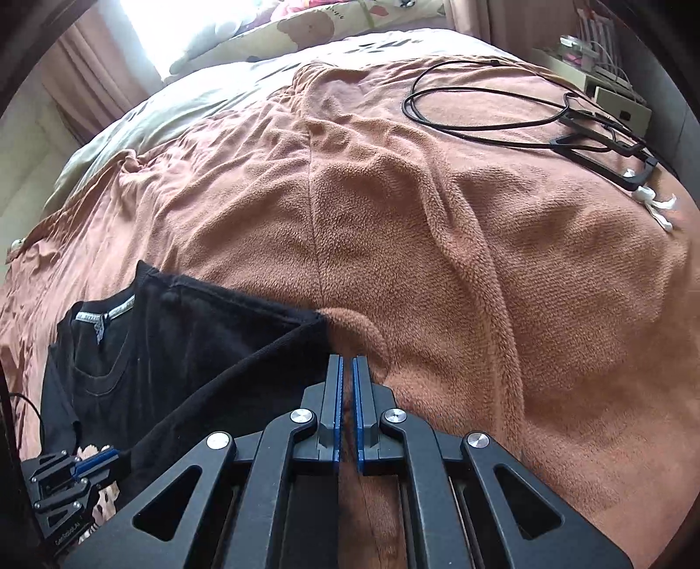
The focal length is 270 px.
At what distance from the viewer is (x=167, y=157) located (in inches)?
14.74

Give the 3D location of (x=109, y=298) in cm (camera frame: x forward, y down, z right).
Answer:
(20.0, 0.4, -23.6)

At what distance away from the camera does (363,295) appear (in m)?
0.13

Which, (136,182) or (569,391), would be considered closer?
(569,391)

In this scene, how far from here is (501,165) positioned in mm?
140

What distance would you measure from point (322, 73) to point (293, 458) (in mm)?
395

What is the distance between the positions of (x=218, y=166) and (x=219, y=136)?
0.13m

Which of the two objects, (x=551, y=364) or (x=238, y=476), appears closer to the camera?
(x=238, y=476)

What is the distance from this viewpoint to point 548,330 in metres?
0.09

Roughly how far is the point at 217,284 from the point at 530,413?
0.18m

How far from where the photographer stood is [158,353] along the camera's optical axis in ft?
0.50

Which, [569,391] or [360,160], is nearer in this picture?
[569,391]

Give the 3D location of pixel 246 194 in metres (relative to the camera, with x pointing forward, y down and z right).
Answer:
(0.180, -0.072, -0.071)

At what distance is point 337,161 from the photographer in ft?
0.57

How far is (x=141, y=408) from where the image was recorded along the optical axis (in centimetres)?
15.0

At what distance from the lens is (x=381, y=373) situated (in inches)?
4.69

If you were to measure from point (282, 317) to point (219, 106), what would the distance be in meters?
0.60
